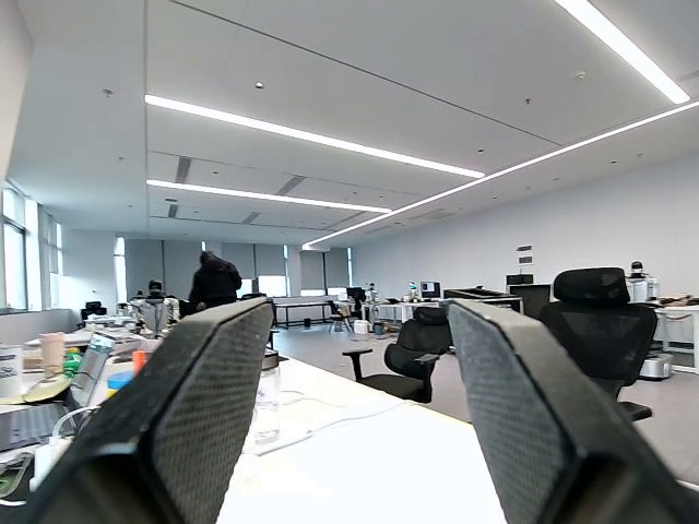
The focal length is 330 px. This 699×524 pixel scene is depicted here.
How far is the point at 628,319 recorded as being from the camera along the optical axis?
127.3 centimetres

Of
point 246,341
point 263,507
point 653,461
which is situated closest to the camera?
point 653,461

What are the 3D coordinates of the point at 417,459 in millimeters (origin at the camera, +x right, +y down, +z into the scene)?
(111, 316, 601)

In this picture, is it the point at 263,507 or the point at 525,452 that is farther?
the point at 263,507

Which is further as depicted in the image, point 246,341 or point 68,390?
point 68,390

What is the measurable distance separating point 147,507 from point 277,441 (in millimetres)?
730

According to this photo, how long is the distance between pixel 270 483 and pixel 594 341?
136.4 centimetres

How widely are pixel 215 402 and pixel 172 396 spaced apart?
1.4 cm

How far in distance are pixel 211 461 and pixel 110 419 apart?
2.3 centimetres

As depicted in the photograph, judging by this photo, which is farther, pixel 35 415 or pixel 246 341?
pixel 35 415

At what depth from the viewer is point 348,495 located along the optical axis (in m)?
0.506

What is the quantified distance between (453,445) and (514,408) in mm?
665

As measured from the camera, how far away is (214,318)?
7.5 cm

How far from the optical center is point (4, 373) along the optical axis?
1.109 metres

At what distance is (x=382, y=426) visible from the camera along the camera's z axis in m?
0.749

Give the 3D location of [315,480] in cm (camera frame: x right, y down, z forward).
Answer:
(-6.9, 32.5, 55.0)

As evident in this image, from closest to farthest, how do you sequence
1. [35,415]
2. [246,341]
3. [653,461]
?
1. [653,461]
2. [246,341]
3. [35,415]

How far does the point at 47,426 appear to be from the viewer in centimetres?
80.7

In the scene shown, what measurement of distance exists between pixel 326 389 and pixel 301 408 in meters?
0.171

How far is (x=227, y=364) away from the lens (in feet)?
0.240

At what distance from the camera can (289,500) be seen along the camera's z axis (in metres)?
0.502

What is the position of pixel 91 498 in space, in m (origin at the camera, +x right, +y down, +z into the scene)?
(-0.037, 0.030, 0.046)

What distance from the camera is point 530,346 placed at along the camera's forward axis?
0.064 metres
